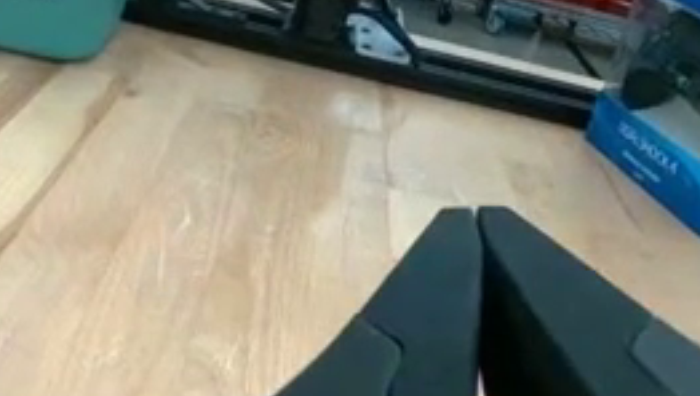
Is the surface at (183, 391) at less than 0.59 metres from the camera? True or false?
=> true
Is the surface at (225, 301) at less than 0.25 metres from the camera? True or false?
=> false
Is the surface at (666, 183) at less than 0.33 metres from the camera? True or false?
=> false
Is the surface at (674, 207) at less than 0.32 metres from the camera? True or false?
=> false
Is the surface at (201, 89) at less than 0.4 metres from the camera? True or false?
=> false
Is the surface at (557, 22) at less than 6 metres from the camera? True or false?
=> true
